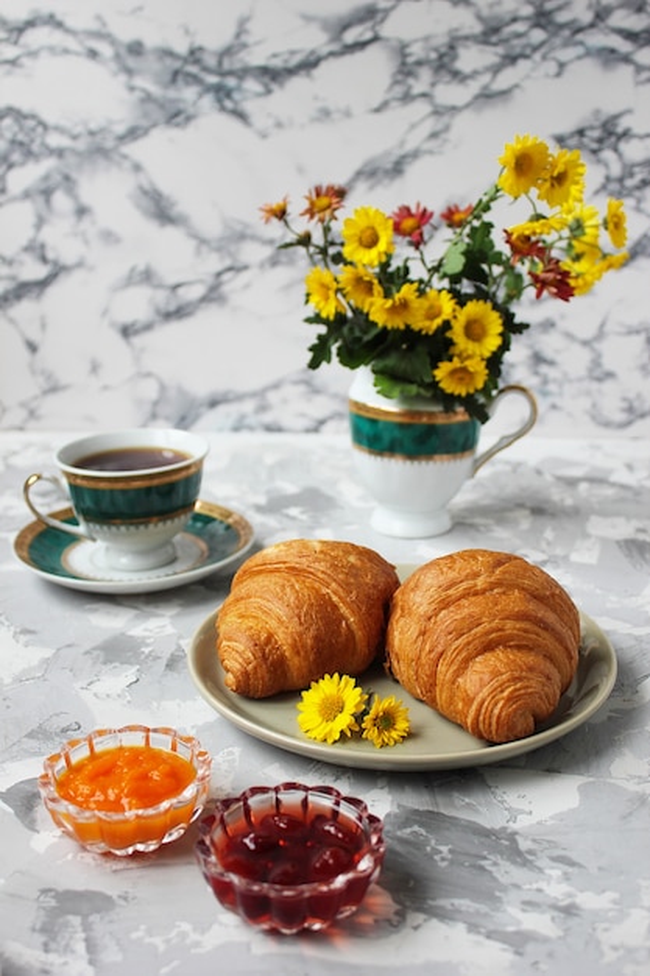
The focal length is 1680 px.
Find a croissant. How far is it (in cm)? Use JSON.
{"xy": [483, 641], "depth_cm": 86.7}
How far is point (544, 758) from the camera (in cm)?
87.6
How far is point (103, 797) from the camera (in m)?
0.814
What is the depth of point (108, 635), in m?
1.021
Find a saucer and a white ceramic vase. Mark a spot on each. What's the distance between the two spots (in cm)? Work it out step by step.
Saucer: pixel (92, 572), depth ≈ 109.2 cm
White ceramic vase: pixel (418, 454), depth ≈ 115.2 cm
Difference across the image ≈ 22.9 cm
Depth difference = 115.2 - 109.2 = 6.0 cm
Distance = √(difference across the image² + depth difference²) = √(22.9² + 6.0²) = 23.7 cm
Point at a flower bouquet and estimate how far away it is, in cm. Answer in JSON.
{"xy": [452, 286], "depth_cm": 113.5}
